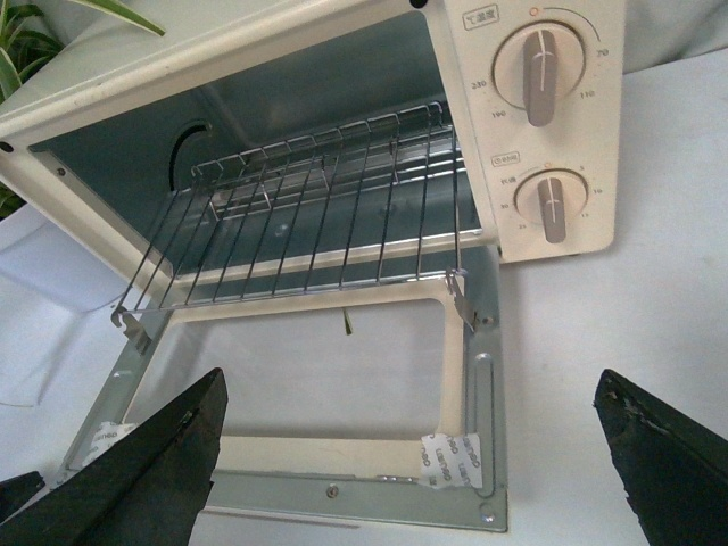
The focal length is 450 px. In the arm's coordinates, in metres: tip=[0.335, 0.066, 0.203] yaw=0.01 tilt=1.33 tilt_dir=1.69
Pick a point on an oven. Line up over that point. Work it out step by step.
Oven: pixel (236, 192)
Spot straight below the gripper: (500, 535)
Gap right in the picture ≈ -0.185 m
Gap up in the picture ≈ 0.307 m
Picture right, in the arm's axes = (cos(yaw), sin(yaw)) = (cos(0.01), sin(0.01)) = (1.000, 0.010)
Picture up, in the arm's axes = (-sin(yaw), cos(yaw)) = (-0.010, 1.000)
Move = gap right × picture right + gap up × picture up = -0.185 × (1.000, 0.010) + 0.307 × (-0.010, 1.000) = (-0.188, 0.305) m
New position = tip + move = (0.335, 0.066) + (-0.188, 0.305) = (0.147, 0.371) m
Length of the move = √((-0.188)² + 0.305²) = 0.358 m
Lined up before moving (within 0.02 m)? 0.358 ≥ 0.02, so no
